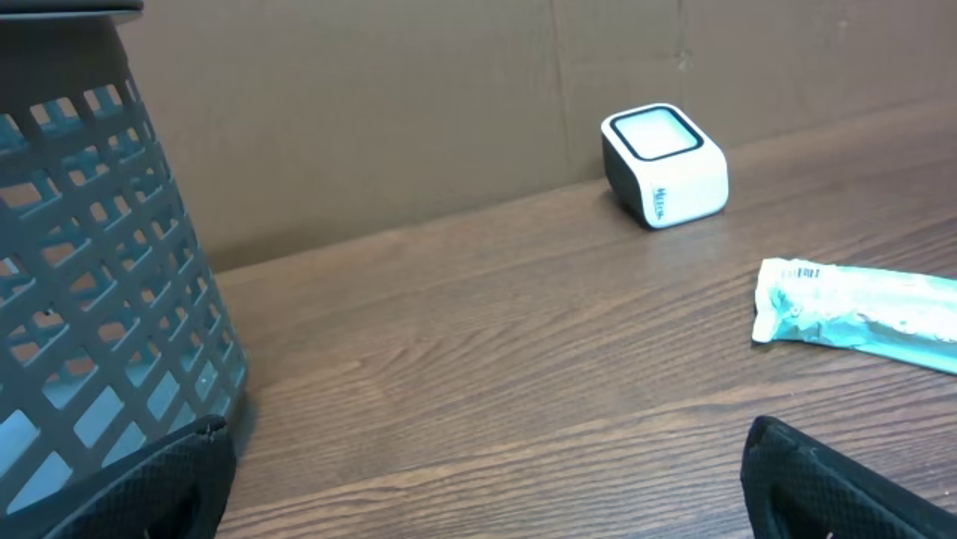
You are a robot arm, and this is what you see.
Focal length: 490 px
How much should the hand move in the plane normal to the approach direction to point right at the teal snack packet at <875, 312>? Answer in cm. Right: 24.2 centimeters, down: 8.0 centimeters
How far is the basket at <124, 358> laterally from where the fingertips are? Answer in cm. Left: 16.7 centimeters
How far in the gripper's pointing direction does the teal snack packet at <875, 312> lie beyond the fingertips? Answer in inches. 7.2 inches
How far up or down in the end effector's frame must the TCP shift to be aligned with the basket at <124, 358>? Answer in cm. Down: 6.4 centimeters
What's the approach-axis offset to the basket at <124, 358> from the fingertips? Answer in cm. 11.4 centimeters
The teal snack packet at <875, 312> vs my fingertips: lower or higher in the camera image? Higher
